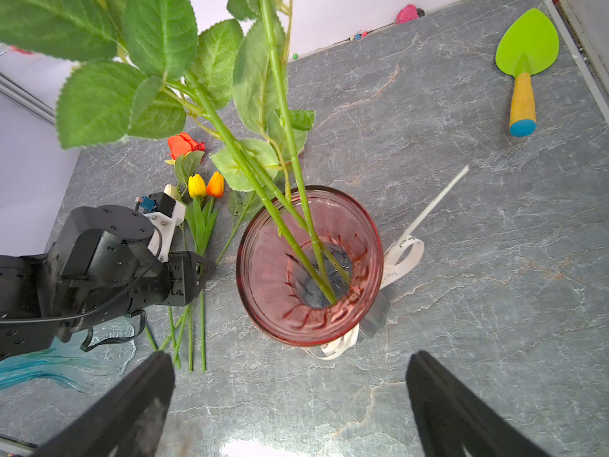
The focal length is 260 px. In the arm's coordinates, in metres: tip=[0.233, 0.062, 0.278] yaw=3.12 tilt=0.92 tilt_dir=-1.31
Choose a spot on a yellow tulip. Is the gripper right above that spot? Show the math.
Yellow tulip: at (198, 189)
Going straight down, the gripper lands at: (360, 350)
Gap right in the image ≈ -0.267 m
Gap up in the image ≈ 0.249 m
Image right, in the arm's axes = (cos(yaw), sin(yaw)) = (cos(3.12), sin(3.12)) = (-1.000, 0.022)
Image up, in the arm's axes = (-sin(yaw), cos(yaw)) = (-0.022, -1.000)
Move = gap right × image right + gap up × image up = -0.267 × (-1.000, 0.022) + 0.249 × (-0.022, -1.000) = (0.262, -0.255) m
Goal = tip + move = (0.233, 0.062) + (0.262, -0.255) = (0.495, -0.193) m
Length of the move = √(0.262² + (-0.255)²) = 0.366 m
Lined up (within 0.02 m)? 0.366 ≥ 0.02, so no
